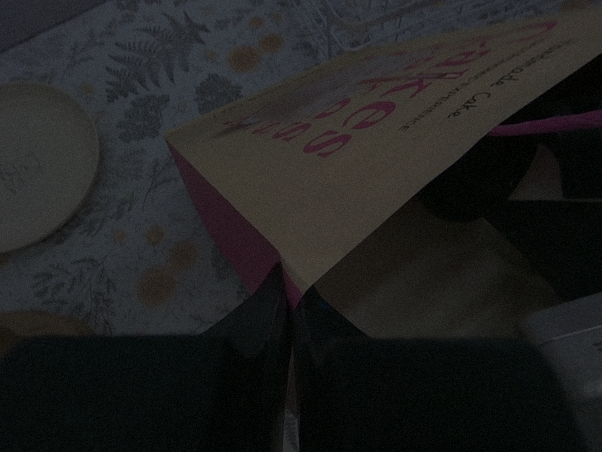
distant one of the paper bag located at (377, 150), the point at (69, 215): the point at (69, 215)
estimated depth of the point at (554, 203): 8 inches
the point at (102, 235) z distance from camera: 15 inches
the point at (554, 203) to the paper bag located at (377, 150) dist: 5 inches
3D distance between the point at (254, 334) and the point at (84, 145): 16 inches
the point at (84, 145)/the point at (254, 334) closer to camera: the point at (254, 334)
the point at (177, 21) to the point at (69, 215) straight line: 11 inches
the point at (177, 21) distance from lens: 18 inches
